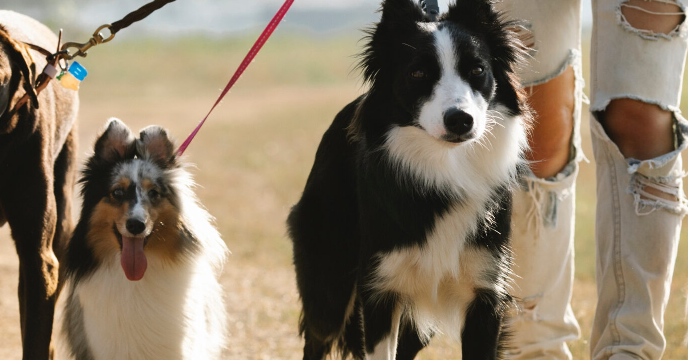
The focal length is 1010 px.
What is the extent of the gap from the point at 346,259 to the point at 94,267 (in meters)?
0.91

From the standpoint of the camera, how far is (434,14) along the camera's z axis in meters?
3.33

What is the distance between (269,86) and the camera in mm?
31222

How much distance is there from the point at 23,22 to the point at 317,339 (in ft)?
6.42

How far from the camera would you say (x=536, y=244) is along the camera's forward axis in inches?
156

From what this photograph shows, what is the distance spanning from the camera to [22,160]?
12.1ft

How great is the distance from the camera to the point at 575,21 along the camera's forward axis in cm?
383

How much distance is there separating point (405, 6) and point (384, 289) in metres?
0.89

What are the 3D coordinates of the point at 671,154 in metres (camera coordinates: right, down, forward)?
(1.13, -0.09, 3.44)

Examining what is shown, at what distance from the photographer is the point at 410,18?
3164 millimetres

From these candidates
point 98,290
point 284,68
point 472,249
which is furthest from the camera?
point 284,68

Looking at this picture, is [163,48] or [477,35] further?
[163,48]

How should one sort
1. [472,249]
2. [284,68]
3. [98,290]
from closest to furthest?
[472,249], [98,290], [284,68]

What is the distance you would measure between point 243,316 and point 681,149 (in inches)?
153

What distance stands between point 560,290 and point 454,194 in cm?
115

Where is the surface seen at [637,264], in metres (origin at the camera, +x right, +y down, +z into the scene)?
(1.03, 0.29, 3.48)

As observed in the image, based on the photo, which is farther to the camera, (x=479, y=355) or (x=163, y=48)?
(x=163, y=48)

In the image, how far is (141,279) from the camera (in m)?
3.66

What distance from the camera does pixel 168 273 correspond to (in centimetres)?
371

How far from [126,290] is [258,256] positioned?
5228mm

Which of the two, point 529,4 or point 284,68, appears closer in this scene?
point 529,4

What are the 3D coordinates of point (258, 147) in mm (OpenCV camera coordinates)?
(-1309, -502, 15816)

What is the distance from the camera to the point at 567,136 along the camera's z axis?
3841 millimetres
